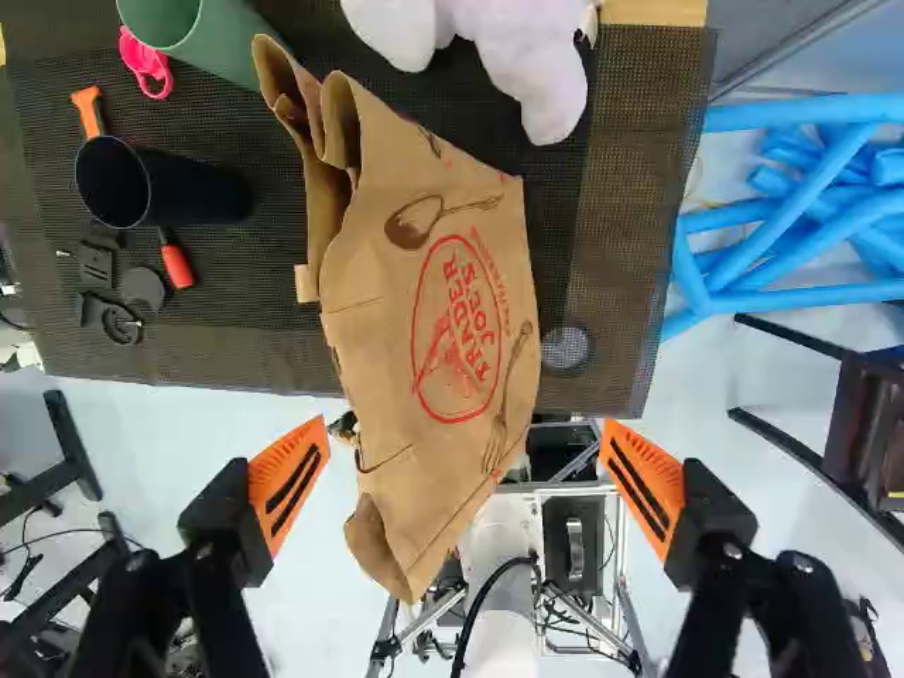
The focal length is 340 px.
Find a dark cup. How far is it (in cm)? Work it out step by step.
Pixel: (130, 187)
Opposite edges: (153, 222), (171, 155)
Apparent size = √((171 - 153)² + (222 - 155)²) = 69 px
Physical size ≈ 7.6 cm
Depth = focal length × physical size / apparent size = 340 × 7.6 / 69 = 37.4 cm
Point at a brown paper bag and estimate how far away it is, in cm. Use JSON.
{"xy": [415, 271], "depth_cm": 28.1}
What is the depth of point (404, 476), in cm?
27.8
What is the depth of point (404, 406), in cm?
27.4
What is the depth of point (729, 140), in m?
0.94
